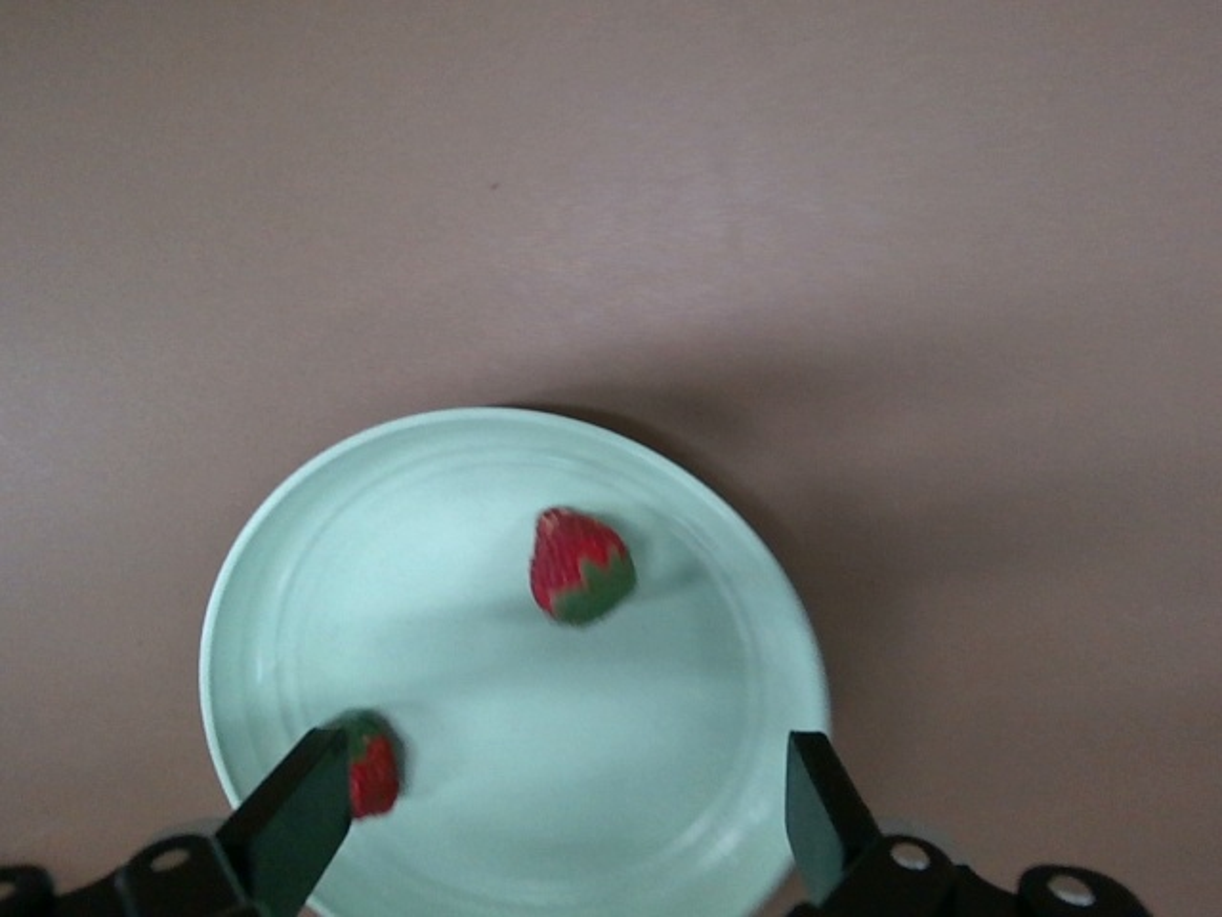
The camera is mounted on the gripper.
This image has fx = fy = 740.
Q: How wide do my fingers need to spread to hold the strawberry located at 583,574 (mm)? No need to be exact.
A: About 31 millimeters
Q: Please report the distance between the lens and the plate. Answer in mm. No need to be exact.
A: About 248 millimeters
